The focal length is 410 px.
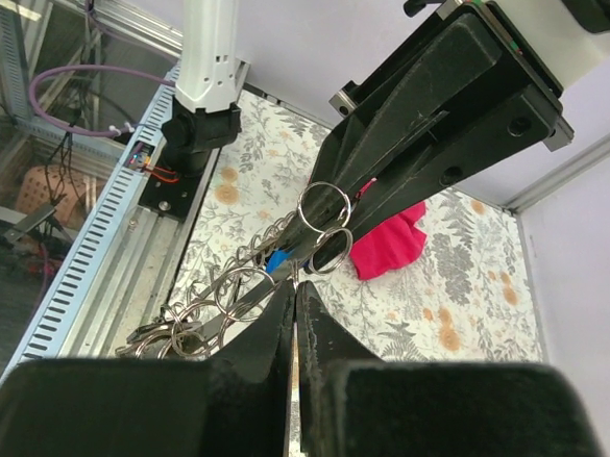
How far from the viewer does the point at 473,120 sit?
0.175m

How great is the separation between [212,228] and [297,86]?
15.83 inches

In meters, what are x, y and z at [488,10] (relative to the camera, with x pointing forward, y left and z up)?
(0.159, -0.071, 0.084)

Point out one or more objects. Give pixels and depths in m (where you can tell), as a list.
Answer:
- blue tag (278, 260): 0.193 m
- magenta cloth (390, 244): 0.706 m
- small split ring (328, 250)

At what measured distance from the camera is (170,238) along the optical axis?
1.868 feet

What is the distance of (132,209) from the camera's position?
566mm

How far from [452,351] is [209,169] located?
1.646 feet

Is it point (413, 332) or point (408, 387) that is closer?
point (408, 387)

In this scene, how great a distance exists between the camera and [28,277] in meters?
0.513

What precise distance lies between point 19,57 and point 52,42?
6.9cm

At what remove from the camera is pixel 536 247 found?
0.943m

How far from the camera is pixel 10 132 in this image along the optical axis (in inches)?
36.94

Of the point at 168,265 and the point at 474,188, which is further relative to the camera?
the point at 474,188

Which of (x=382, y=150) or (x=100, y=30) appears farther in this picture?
(x=100, y=30)

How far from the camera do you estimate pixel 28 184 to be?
954 mm

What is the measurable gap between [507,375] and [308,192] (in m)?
0.171

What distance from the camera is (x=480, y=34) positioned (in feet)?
0.500

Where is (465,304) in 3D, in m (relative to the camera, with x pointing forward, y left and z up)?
(0.764, -0.301, -0.143)
